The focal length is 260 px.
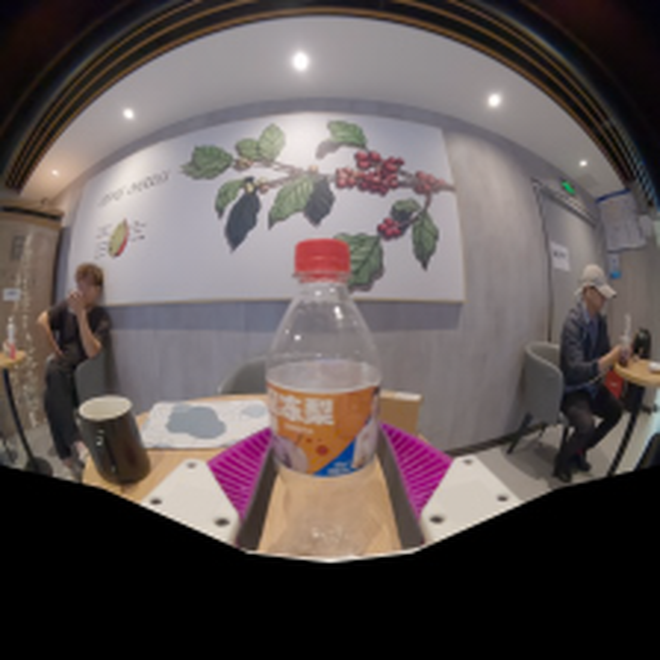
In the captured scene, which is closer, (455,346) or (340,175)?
(340,175)

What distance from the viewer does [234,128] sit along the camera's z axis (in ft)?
3.815

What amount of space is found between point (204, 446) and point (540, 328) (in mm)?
2108

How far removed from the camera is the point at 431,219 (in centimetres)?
128.4

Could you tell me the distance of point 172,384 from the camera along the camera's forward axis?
1358 millimetres

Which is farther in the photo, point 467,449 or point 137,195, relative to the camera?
point 467,449

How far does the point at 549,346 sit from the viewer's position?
1338mm

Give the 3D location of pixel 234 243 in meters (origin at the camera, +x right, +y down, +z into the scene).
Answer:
(-0.512, -0.459, 1.259)

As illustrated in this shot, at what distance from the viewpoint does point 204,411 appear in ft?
1.577

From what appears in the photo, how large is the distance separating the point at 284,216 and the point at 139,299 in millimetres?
1025

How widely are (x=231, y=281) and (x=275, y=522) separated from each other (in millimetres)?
1264

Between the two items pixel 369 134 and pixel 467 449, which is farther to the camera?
pixel 467 449

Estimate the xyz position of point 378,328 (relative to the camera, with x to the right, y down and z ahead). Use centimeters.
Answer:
(25.9, -0.3, 136.6)

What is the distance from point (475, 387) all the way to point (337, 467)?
1666 mm

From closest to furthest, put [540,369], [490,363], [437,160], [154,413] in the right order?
[154,413]
[540,369]
[437,160]
[490,363]

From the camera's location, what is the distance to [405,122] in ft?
3.924

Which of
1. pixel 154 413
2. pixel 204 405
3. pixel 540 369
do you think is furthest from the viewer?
pixel 540 369

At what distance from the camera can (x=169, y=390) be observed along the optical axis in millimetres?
1362

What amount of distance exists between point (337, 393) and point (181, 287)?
146.3 cm

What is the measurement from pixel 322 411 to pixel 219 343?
4.501 feet

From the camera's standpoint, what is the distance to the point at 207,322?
4.344ft

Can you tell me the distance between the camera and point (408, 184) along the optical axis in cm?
125.4

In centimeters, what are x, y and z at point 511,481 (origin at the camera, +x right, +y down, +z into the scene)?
(115.7, 97.6, 109.2)
